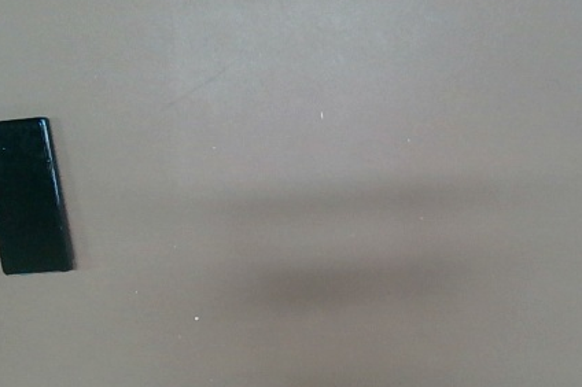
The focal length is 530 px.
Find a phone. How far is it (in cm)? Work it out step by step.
Location: (26, 195)
Endpoints: (11, 122), (40, 272)
Size in the image = sqrt((40 - 11)^2 + (272 - 122)^2) = 153 px
Real size: about 15.6 cm
Depth = focal length * real size / size in the image = 530 * 15.6 / 153 = 54.0 cm
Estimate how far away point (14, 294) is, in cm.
56.3
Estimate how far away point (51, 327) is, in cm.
57.0
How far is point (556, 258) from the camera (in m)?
0.553
